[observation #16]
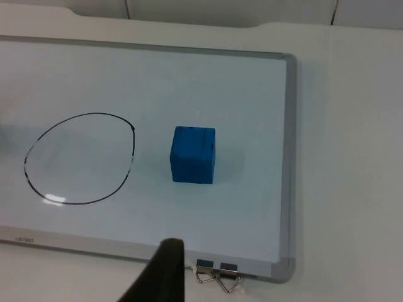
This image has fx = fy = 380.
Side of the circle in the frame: left.
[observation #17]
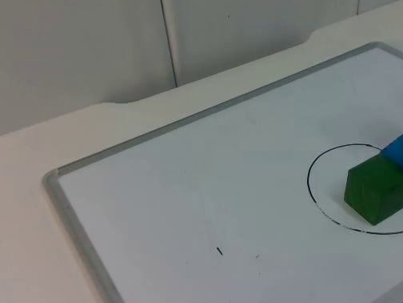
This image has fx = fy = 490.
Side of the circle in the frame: right.
